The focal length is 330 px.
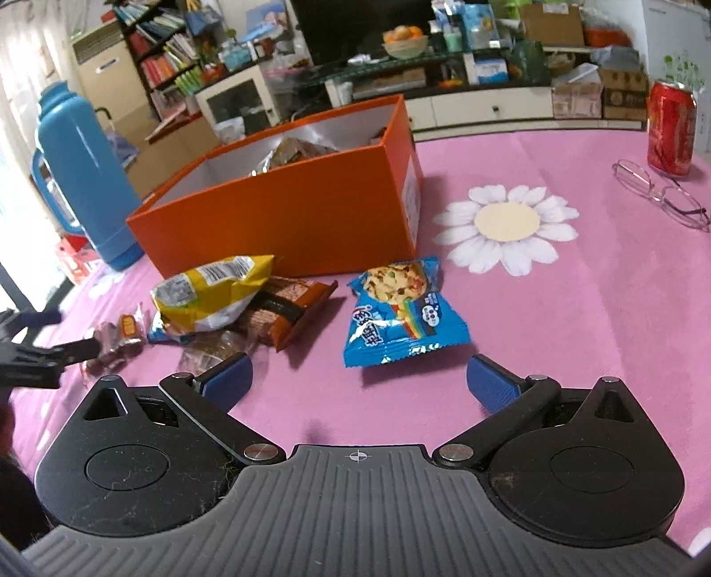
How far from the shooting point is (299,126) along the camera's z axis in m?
0.36

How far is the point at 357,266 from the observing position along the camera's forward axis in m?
0.27

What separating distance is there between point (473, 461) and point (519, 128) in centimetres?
159.9

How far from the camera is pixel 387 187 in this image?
0.21 m

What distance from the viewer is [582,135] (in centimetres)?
37.4

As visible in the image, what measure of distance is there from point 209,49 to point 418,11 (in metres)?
1.30

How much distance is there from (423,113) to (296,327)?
4.697 feet

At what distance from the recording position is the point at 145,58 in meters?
1.62

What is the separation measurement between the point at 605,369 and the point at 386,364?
0.13m

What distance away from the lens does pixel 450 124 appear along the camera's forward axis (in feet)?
4.51

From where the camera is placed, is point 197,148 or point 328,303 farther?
point 197,148

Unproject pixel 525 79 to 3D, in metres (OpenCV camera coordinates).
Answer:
(0.714, -0.868, 1.133)

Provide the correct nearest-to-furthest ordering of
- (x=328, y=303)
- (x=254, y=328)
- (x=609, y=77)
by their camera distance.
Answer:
(x=254, y=328), (x=328, y=303), (x=609, y=77)

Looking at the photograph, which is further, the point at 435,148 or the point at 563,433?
the point at 435,148

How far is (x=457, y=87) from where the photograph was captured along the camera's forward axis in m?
1.28

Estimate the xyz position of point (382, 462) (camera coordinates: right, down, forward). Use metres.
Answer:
(0.004, 0.035, 0.055)

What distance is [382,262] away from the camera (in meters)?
0.26

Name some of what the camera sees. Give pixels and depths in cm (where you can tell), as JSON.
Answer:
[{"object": "floor-standing air conditioner", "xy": [104, 75]}, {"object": "fruit bowl", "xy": [405, 42], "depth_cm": 121.2}, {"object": "dark TV screen", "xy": [355, 26], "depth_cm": 138.2}, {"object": "dark bookshelf", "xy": [164, 58], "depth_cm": 163.8}, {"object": "pink tablecloth", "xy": [555, 320], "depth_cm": 18.3}, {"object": "low white TV cabinet", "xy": [484, 108], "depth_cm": 128.2}]
